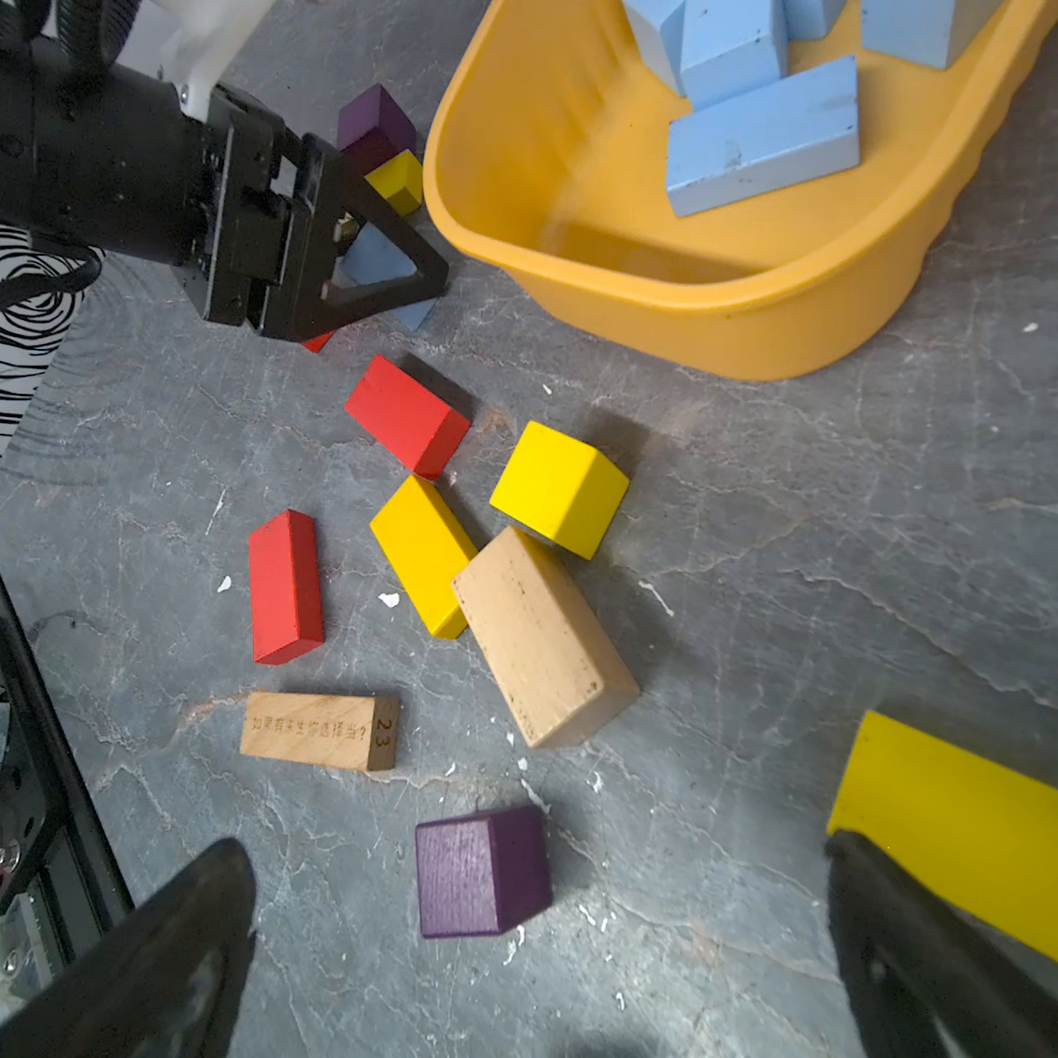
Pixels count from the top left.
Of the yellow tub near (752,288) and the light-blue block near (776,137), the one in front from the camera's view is the yellow tub.
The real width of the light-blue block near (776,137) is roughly 32 millimeters.
